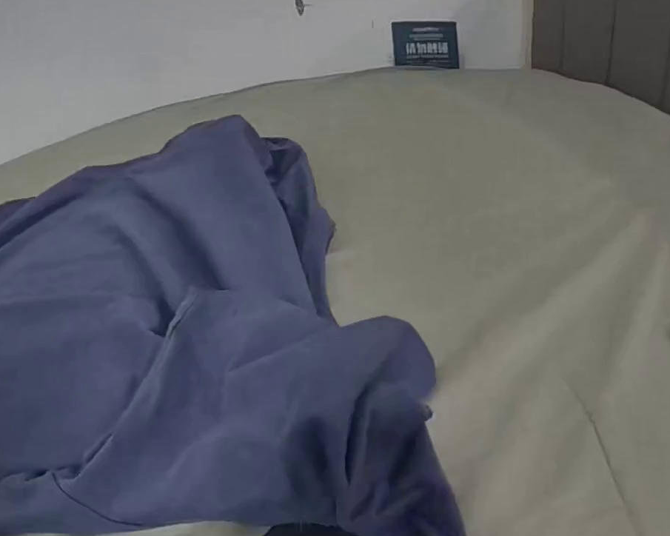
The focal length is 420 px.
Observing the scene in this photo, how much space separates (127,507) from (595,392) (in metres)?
0.24

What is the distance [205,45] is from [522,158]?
0.82 metres

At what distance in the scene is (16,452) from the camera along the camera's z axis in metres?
0.16

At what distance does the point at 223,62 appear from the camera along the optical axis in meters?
0.95

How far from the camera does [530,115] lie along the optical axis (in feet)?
1.81

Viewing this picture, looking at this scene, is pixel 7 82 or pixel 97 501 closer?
pixel 97 501

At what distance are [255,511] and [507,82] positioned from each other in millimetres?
855

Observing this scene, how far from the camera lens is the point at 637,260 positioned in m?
0.27

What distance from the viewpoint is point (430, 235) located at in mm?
310

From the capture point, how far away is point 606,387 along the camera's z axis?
18.9 centimetres

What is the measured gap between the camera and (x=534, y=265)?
0.27 m

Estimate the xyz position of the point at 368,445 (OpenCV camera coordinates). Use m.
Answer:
(0.013, 0.064, 0.143)

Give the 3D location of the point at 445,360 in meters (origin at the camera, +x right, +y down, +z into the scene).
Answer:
(0.059, 0.047, 0.214)

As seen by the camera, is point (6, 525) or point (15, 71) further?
point (15, 71)

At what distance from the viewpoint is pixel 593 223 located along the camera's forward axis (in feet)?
1.02

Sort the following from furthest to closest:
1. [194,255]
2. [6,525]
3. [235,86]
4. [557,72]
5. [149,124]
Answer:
1. [235,86]
2. [557,72]
3. [149,124]
4. [194,255]
5. [6,525]

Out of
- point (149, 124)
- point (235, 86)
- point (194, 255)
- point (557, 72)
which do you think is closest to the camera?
point (194, 255)

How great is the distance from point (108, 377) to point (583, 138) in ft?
1.82

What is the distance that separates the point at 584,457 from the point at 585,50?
2.981ft

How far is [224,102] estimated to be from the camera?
815 millimetres

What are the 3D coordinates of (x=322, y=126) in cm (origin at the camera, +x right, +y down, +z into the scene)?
(-1.5, -19.2, 55.7)

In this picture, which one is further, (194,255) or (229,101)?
(229,101)

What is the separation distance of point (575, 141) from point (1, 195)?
89.3 cm
